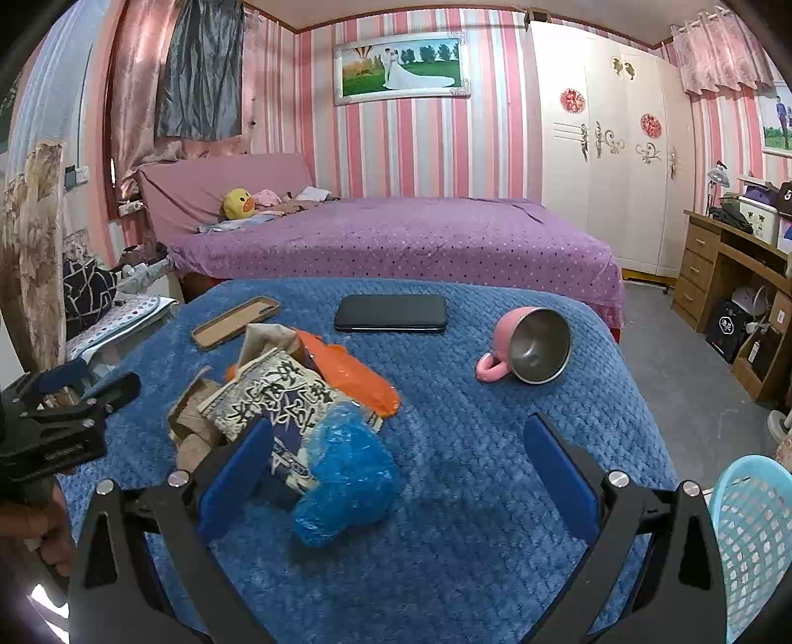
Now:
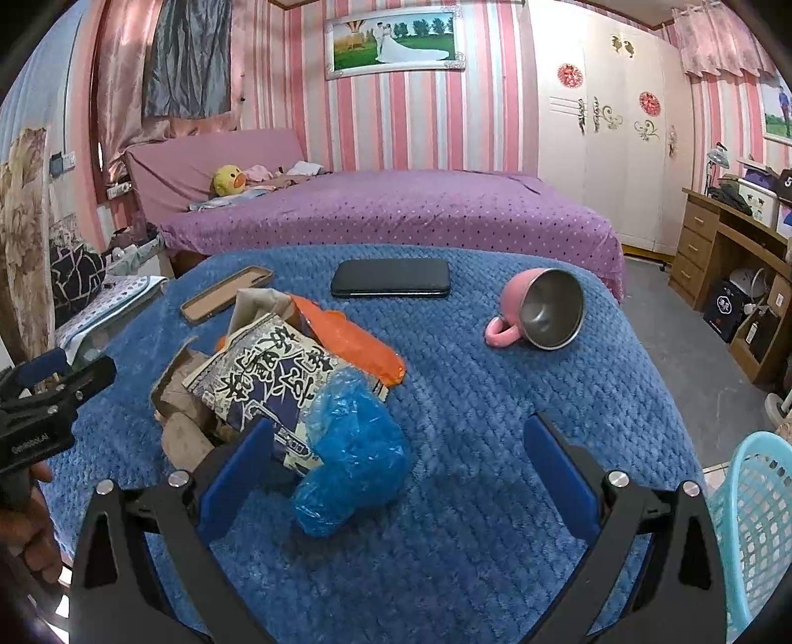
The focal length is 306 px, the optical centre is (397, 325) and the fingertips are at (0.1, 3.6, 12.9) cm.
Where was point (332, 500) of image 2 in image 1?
[328, 515]
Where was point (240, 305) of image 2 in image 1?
[249, 340]
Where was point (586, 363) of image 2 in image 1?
[571, 397]
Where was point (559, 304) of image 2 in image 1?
[547, 341]
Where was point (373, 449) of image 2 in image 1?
[364, 473]
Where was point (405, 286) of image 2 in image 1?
[404, 322]
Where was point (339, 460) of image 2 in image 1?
[334, 481]
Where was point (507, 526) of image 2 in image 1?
[484, 545]
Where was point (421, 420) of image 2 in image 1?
[412, 449]
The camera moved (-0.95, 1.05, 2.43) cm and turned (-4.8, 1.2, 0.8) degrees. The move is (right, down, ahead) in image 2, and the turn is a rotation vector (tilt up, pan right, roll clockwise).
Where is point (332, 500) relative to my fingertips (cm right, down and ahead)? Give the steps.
Same point in image 1: (328, 515)
Lens distortion: too large to triangulate
Depth ≈ 13.5 cm
Right of the camera ≈ -3.3 cm
Down from the camera ≈ 8.9 cm
From the fingertips = (right, down, depth) - fingertips = (-3.3, 8.9, 13.5) - (0.1, 3.6, 12.9) = (-3.4, 5.3, 0.6) cm
Between the fingers? no
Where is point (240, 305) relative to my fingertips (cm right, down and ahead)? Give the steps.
Same point in image 1: (249, 340)
Lens distortion: too large to triangulate
Depth ≈ 24.1 cm
Right of the camera ≈ -13.7 cm
Down from the camera ≈ -1.7 cm
From the fingertips = (right, down, depth) - fingertips = (-13.7, -1.7, 24.1) - (0.1, 3.6, 12.9) = (-13.8, -5.3, 11.2) cm
Between the fingers? no
